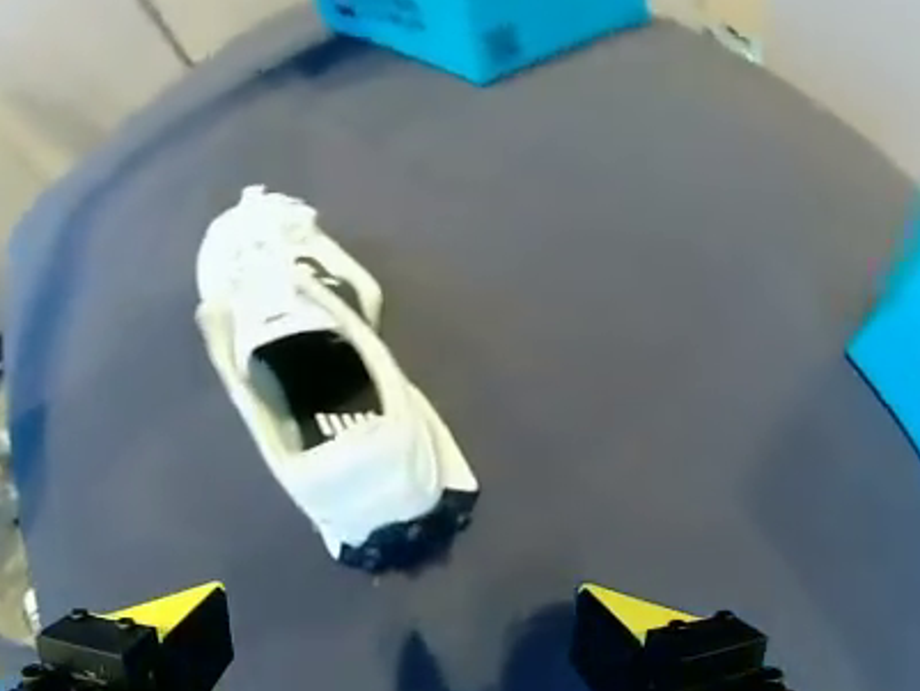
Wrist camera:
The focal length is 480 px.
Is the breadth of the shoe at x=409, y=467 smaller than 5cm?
nope
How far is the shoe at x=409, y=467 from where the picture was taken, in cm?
19.6cm
